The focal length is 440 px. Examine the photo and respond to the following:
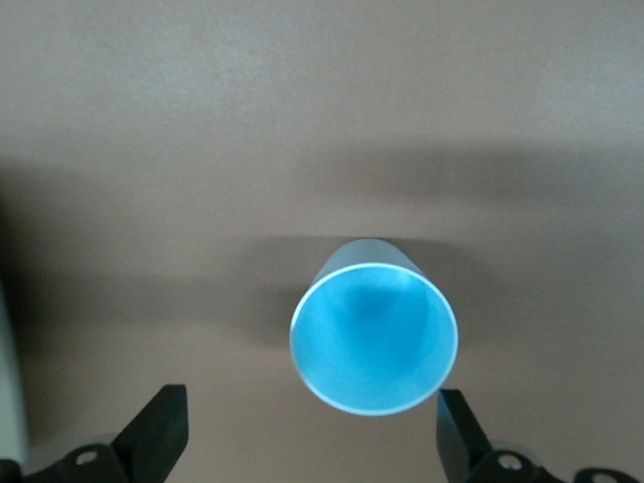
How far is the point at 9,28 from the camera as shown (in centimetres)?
25.3

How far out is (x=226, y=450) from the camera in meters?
0.321

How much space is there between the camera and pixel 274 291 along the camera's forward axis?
28.5 centimetres

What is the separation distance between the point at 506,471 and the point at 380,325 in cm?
17.1

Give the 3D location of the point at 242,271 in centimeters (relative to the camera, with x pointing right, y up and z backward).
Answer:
(-5.0, -1.9, -28.3)

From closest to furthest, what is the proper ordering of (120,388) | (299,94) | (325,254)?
1. (299,94)
2. (325,254)
3. (120,388)

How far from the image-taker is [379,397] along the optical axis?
0.214 meters

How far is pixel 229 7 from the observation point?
0.242m

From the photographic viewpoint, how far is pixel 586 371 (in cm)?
28.6

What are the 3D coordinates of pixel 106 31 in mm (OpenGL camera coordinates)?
(-120, 117, -250)

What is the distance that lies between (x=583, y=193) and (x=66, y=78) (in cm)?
30.9

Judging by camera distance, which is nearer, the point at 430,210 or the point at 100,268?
the point at 430,210

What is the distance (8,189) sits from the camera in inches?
10.94

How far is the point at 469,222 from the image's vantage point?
0.265m

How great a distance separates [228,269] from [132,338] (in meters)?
0.085

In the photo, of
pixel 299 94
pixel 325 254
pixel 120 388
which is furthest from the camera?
pixel 120 388

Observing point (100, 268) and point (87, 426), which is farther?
point (87, 426)

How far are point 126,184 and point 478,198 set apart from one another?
0.213 m

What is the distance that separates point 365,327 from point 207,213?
0.394 feet

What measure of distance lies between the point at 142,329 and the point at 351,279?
0.144 meters

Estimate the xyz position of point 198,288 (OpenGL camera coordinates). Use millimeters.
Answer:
(-80, -30, -288)

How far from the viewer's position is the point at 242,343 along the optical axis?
297 millimetres

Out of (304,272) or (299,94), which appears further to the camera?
(304,272)
